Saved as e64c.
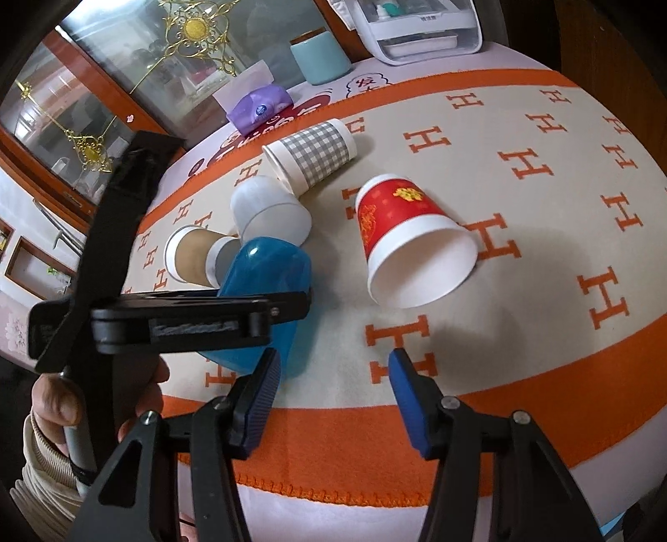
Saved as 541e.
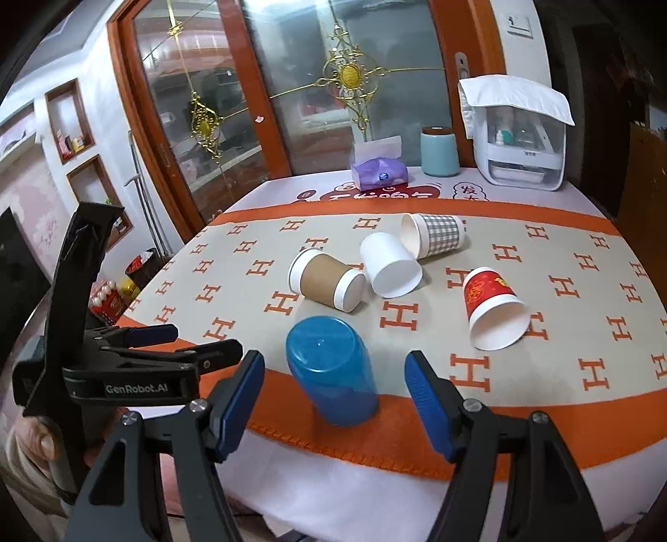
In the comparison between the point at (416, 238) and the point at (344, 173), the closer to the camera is the point at (416, 238).
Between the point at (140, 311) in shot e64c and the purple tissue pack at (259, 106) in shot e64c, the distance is 524 mm.
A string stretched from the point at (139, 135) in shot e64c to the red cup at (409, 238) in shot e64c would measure 145 mm.
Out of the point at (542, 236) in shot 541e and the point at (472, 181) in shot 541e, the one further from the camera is the point at (472, 181) in shot 541e.
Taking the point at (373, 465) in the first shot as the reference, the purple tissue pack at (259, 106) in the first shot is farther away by 280 mm.
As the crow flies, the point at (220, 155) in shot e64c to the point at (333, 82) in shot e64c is 302 mm.
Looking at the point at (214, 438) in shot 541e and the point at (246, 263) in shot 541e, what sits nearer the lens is the point at (214, 438) in shot 541e.
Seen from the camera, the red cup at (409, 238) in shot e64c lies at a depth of 123 mm.
